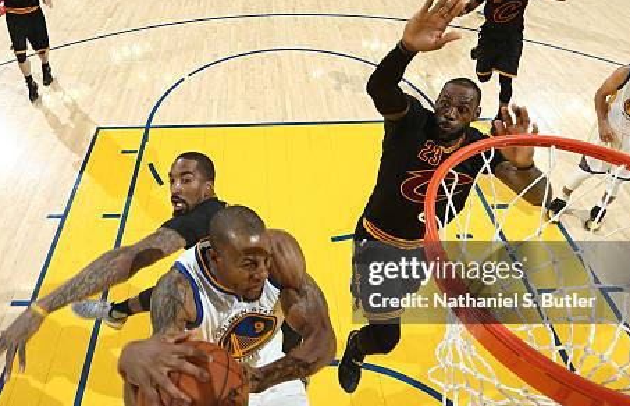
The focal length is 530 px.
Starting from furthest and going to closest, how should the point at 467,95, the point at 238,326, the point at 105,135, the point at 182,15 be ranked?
1. the point at 182,15
2. the point at 105,135
3. the point at 467,95
4. the point at 238,326

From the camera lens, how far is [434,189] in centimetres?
259

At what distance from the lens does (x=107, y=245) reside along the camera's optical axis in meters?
4.51

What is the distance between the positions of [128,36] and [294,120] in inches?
139

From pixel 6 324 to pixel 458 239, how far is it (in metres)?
3.47

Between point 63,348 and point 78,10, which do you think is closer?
point 63,348

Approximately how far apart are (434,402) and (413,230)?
47.2 inches

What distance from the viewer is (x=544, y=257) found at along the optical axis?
4657 mm

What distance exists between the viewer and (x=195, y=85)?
6757mm

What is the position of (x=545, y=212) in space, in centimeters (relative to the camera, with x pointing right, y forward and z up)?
(214, 512, -8)

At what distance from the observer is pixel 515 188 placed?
367 centimetres

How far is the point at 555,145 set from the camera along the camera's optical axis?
283cm

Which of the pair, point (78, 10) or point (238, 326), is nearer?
point (238, 326)

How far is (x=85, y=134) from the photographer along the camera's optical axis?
5837mm

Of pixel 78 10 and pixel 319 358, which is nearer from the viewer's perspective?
pixel 319 358

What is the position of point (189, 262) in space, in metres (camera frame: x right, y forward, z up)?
(-0.55, 2.29, -0.26)

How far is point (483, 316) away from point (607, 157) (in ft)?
4.41

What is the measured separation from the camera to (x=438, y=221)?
2.86 meters

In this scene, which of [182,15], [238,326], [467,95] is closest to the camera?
[238,326]

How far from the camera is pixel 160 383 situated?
163 cm

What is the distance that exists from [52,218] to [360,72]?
14.1 feet

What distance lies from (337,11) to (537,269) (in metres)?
5.86

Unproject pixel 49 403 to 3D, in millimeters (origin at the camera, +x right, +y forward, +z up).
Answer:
(-1758, 3415, -1330)
